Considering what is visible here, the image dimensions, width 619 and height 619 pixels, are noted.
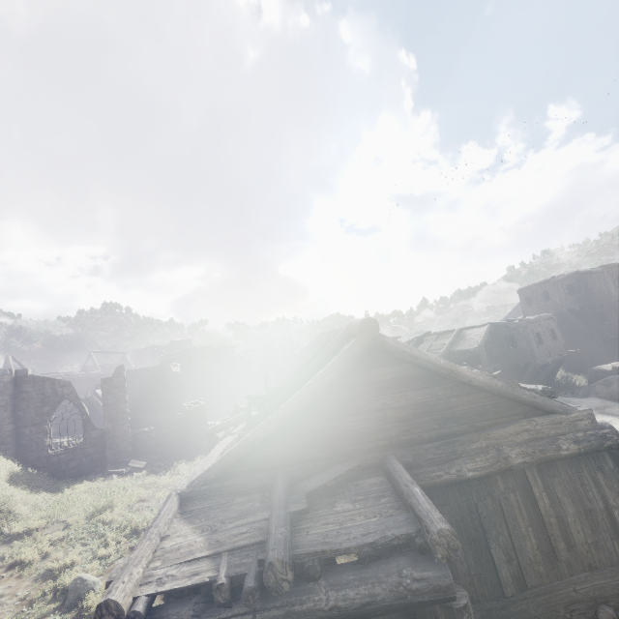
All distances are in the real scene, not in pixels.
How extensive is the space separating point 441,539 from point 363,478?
6.67 ft

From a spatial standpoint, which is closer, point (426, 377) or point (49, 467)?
point (426, 377)

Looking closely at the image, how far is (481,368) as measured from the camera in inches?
883

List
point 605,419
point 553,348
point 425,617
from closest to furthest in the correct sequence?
1. point 425,617
2. point 605,419
3. point 553,348

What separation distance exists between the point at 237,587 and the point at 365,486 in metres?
2.58

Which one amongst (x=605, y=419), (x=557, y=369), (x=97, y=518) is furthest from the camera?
(x=557, y=369)

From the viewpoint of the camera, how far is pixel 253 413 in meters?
14.7

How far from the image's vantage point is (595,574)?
5.96m

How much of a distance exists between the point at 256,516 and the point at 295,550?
3.60 feet

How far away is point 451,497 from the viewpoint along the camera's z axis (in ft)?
20.8

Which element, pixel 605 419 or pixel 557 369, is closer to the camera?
pixel 605 419

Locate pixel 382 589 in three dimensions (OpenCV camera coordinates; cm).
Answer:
(96, 366, 405)

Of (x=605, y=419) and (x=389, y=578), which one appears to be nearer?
(x=389, y=578)

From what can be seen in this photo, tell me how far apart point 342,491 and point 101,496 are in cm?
1471

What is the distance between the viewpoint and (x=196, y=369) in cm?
4166

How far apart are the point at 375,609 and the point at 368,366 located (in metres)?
3.81

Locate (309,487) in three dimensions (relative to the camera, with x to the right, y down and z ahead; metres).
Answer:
(0.01, 3.36, 5.82)

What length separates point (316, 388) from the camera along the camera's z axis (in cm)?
647

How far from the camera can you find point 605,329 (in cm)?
2572

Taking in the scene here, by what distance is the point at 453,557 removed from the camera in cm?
414

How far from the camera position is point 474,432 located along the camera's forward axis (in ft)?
21.8

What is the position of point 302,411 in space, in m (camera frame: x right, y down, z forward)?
(-0.15, 2.16, 6.54)

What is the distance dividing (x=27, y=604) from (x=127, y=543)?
9.06ft
